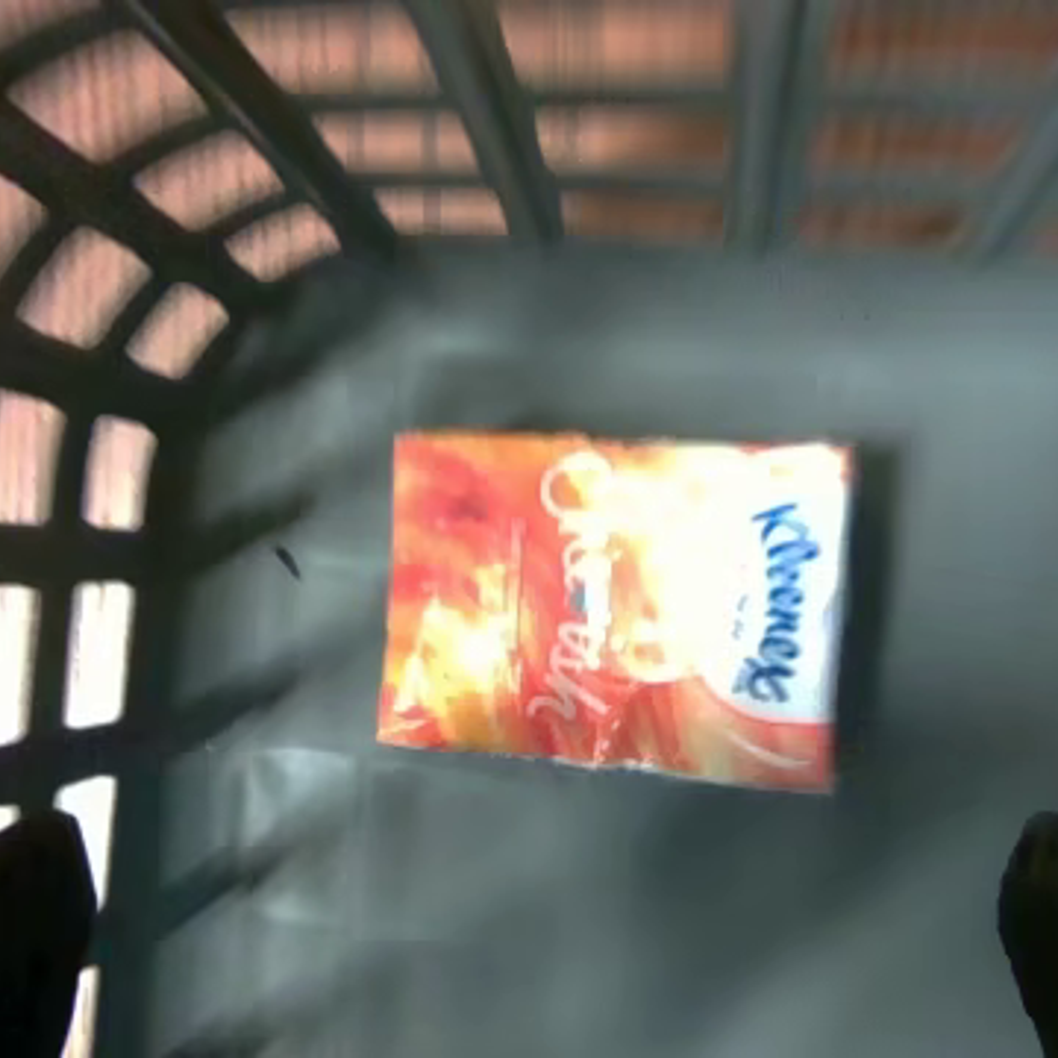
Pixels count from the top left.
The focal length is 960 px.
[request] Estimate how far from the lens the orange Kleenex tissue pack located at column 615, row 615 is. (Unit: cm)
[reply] 15.1 cm.
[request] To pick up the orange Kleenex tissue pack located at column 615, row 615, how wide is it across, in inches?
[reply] 2.8 in.
